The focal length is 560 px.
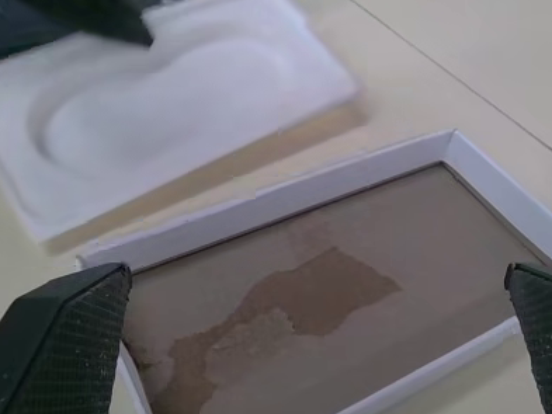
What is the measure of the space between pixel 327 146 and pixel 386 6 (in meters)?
0.153

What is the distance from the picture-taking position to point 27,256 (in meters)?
0.206

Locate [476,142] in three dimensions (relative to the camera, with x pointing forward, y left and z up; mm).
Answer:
(280, -100, 32)

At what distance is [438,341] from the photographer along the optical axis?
0.637 ft

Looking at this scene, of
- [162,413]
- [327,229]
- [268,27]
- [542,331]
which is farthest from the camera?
[268,27]

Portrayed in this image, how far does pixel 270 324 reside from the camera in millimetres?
193

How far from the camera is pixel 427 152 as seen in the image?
0.258 metres

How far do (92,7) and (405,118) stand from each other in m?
0.160

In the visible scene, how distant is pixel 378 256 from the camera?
220mm

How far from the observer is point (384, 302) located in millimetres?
204

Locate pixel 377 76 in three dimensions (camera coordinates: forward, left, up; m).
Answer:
(0.313, -0.056, 0.072)

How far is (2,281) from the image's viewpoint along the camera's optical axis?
0.647ft

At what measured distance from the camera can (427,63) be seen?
12.86 inches

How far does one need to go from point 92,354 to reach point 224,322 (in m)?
0.115

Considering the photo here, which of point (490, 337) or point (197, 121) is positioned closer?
point (490, 337)

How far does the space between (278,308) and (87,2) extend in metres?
0.164

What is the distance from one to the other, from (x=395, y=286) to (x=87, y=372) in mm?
151

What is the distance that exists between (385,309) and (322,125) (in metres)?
0.111

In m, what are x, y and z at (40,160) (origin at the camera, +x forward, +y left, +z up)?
(0.237, 0.101, 0.020)

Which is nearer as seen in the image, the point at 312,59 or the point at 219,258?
the point at 219,258

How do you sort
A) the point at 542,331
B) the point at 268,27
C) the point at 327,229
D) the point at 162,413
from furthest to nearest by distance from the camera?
1. the point at 268,27
2. the point at 327,229
3. the point at 162,413
4. the point at 542,331

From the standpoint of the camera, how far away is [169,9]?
30.1 cm
